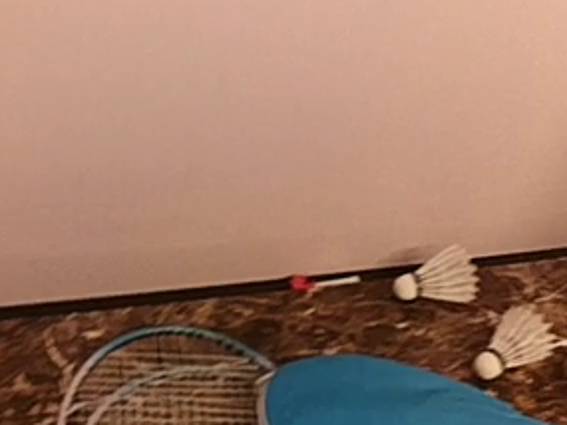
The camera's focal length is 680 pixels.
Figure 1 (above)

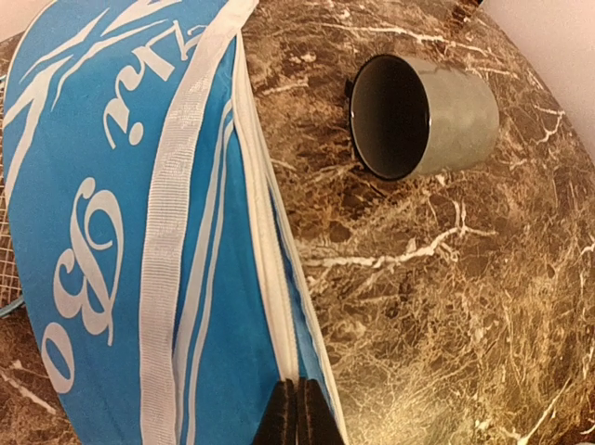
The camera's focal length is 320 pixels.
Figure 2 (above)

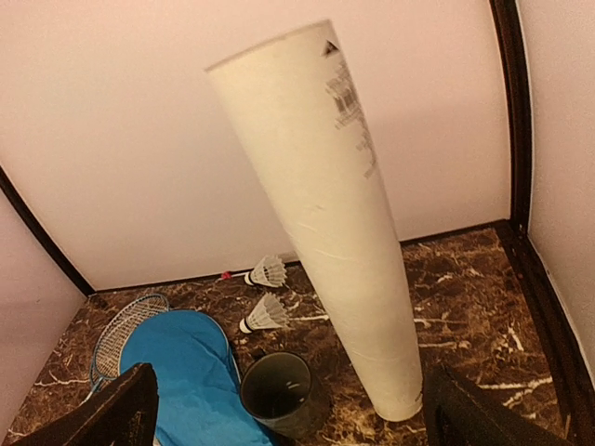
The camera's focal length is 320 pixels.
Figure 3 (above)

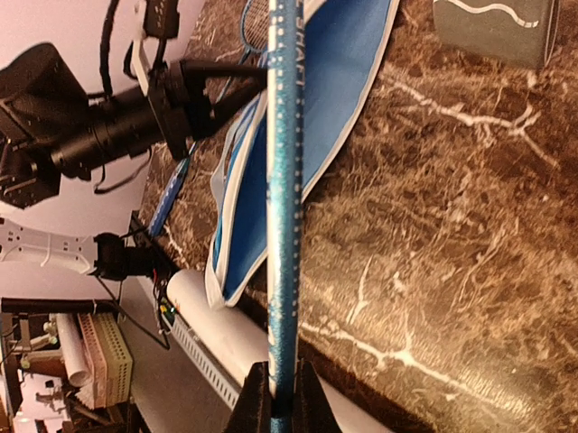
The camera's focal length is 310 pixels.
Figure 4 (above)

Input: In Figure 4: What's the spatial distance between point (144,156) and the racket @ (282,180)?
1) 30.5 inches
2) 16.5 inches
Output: 1
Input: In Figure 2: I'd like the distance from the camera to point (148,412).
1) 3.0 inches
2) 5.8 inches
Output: 2
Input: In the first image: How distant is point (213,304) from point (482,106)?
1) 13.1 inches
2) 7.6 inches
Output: 1
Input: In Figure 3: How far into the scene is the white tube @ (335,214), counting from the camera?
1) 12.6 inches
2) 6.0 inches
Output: 2
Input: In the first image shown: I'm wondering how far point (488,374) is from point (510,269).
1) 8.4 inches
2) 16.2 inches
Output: 1
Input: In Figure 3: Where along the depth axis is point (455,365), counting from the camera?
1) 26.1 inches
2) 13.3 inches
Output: 2
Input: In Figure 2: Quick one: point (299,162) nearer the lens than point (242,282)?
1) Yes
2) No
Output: 2
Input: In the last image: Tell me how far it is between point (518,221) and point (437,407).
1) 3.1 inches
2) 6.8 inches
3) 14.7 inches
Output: 2
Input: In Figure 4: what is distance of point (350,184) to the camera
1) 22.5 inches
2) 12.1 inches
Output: 2
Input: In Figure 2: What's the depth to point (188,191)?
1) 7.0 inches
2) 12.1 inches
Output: 1
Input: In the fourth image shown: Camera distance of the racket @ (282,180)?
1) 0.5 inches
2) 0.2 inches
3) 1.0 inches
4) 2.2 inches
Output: 4
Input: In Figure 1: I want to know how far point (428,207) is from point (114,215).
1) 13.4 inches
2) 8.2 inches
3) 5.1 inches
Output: 1
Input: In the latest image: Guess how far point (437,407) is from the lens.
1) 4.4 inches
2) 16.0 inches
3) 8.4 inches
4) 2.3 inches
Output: 3
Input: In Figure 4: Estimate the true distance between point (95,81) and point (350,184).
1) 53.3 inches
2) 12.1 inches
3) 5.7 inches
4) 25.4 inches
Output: 4
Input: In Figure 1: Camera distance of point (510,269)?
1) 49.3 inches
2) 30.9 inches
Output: 2
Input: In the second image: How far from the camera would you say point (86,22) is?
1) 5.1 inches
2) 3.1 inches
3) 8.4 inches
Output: 3
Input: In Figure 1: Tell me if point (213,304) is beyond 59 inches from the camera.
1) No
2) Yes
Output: 1
